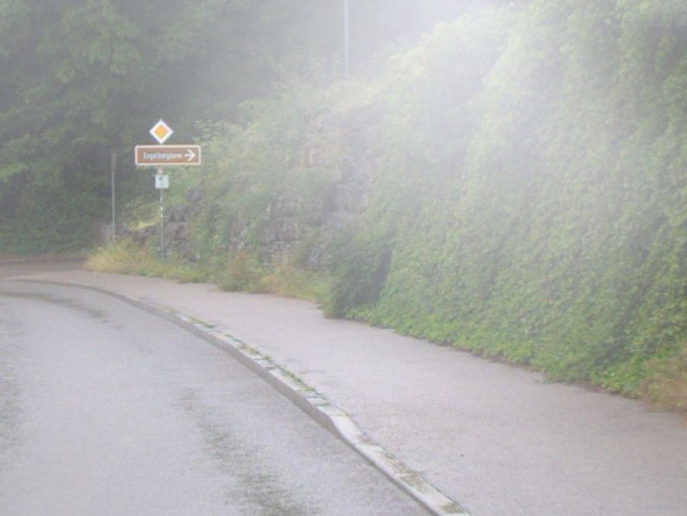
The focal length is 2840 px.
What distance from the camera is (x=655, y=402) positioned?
2033 centimetres

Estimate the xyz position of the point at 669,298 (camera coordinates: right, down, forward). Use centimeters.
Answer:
(250, 31, 2208)

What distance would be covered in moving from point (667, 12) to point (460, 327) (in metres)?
7.57

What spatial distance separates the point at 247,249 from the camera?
191 ft

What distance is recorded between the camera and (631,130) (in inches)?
999

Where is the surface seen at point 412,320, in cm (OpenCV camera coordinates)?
(80, 71, 3312)

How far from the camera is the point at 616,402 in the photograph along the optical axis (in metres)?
20.5

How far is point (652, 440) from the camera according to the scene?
17.8 meters

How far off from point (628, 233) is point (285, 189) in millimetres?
29529

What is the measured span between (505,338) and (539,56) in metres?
2.75

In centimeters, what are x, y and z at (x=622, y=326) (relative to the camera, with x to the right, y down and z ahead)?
(222, 54, 2281)

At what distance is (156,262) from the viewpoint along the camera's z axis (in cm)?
6713

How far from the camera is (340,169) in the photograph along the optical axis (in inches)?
1790

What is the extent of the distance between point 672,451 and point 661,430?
124 cm

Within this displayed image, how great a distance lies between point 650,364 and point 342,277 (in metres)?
22.9

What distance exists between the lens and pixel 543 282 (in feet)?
89.4

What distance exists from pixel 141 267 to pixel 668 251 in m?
46.2

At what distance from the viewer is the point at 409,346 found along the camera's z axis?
28.6 metres
